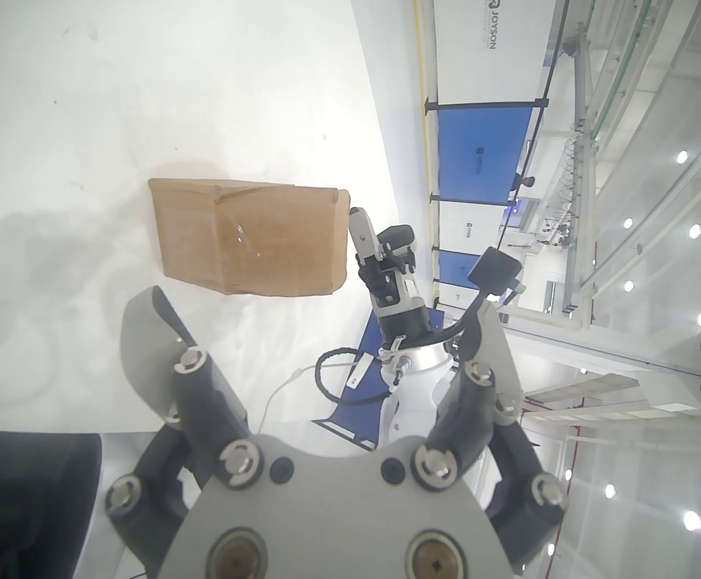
farther object (the surface at 486,412 | the surface at 63,254) ... the surface at 63,254
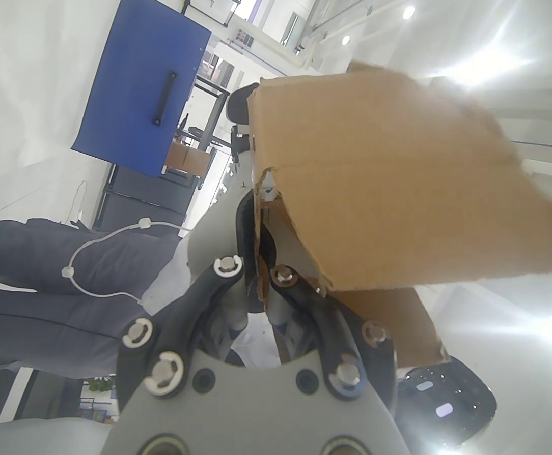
farther object (the surface at 304,185 | the surface at 110,21) ... the surface at 110,21
